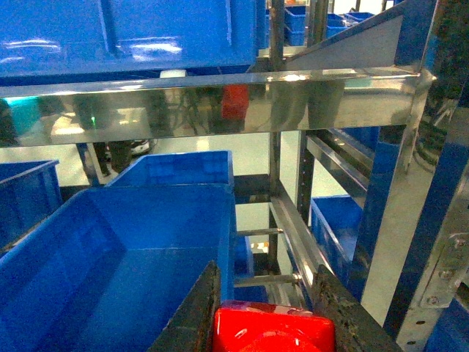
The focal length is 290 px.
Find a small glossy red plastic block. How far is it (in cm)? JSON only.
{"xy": [246, 326], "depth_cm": 7.1}
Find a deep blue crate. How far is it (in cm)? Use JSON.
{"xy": [30, 191], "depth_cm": 91.5}
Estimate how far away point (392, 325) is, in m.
0.422
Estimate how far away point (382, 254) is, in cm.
29.1
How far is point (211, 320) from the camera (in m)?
0.072
